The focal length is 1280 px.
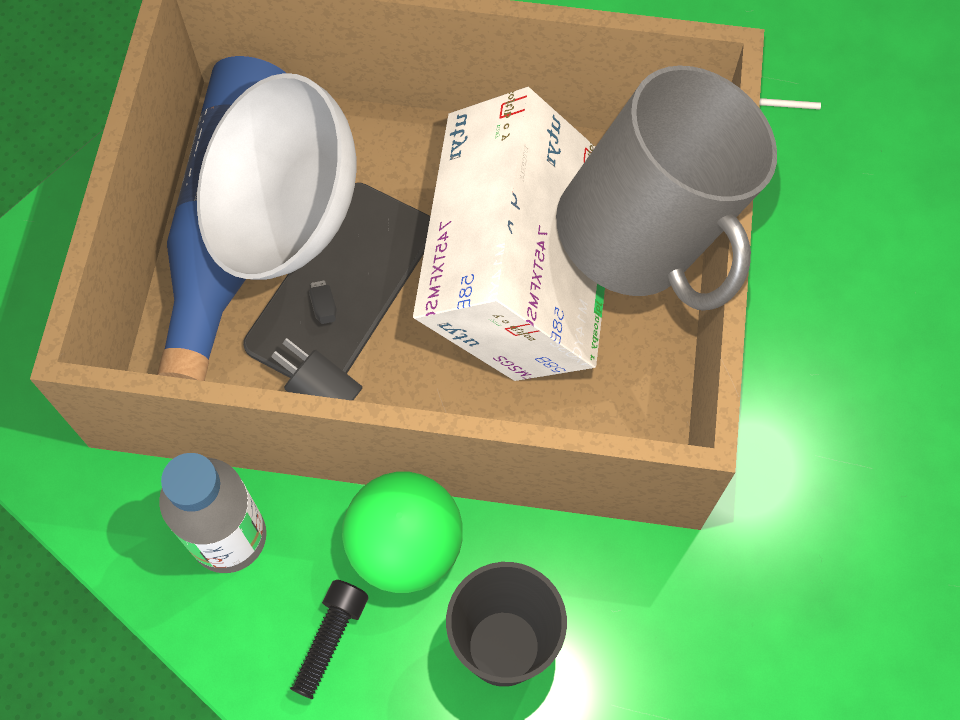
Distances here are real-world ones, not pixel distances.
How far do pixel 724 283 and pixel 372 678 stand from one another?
318 mm

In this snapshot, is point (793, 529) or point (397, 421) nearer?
point (397, 421)

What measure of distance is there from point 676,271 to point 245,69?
13.07 inches

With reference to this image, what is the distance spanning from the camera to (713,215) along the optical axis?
71.1 cm

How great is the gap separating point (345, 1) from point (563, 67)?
15.2cm

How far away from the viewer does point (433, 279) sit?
0.782m

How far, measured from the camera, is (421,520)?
2.443ft

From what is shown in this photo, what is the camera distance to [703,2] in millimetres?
975

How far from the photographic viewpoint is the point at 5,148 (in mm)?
1656

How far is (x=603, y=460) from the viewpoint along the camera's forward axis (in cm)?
71.7

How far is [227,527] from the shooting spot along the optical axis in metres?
0.729

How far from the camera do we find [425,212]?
90.1 cm

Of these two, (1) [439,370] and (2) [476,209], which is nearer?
(2) [476,209]

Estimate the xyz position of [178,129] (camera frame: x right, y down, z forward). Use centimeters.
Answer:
(-21.1, -16.2, 89.7)

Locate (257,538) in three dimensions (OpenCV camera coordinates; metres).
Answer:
(-0.137, 0.110, 0.789)

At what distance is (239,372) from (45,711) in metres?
0.716

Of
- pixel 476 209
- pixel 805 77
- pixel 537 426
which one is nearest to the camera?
pixel 537 426
